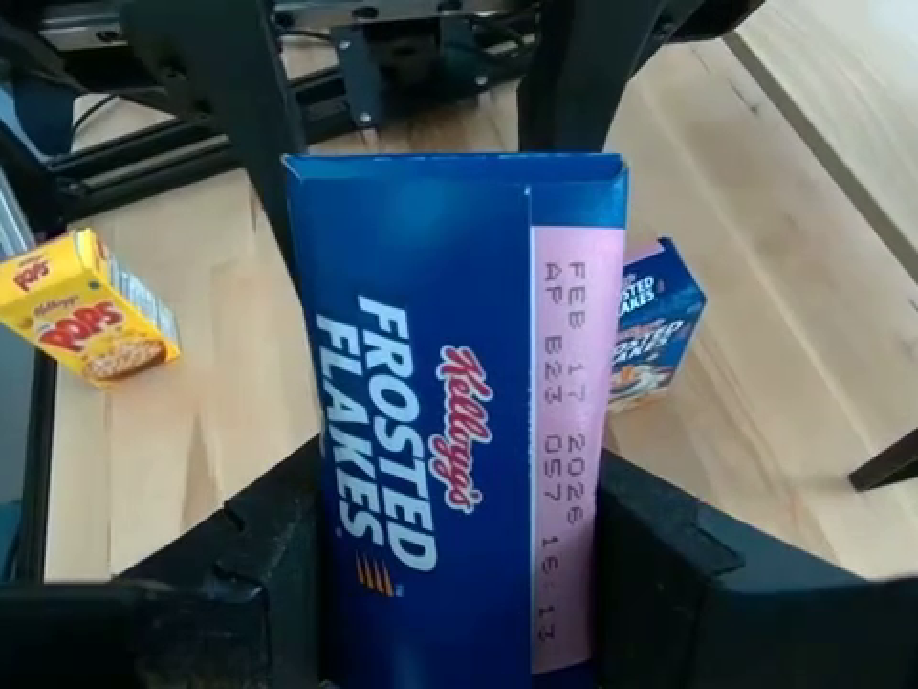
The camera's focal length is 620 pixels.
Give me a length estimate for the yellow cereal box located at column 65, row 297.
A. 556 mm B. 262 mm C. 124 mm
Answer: C
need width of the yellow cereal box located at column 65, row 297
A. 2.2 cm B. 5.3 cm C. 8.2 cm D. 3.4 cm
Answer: C
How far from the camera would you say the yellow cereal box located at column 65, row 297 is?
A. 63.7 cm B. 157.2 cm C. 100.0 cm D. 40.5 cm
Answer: D
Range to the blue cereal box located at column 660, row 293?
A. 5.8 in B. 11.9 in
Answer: B
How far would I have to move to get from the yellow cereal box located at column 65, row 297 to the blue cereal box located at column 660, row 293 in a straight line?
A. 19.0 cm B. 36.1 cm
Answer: B
